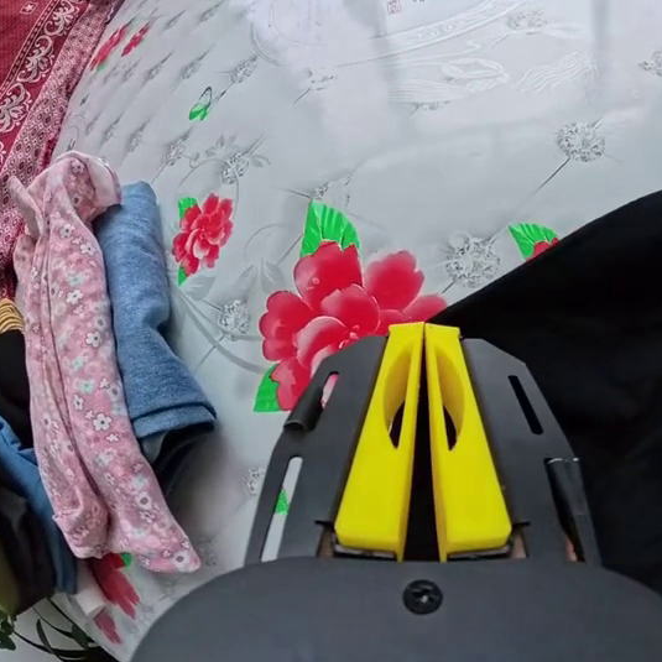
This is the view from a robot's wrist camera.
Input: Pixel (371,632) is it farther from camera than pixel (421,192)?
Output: No.
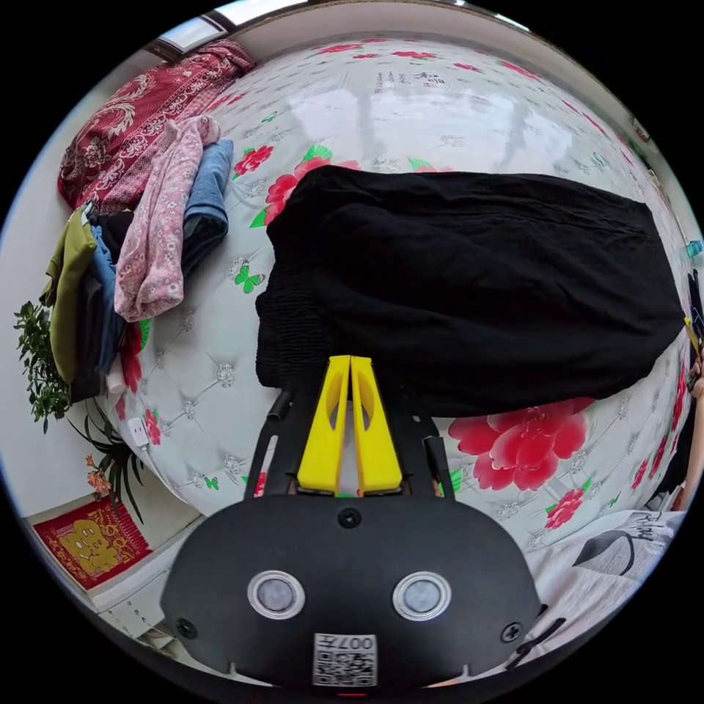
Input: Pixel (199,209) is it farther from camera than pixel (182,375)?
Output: No.
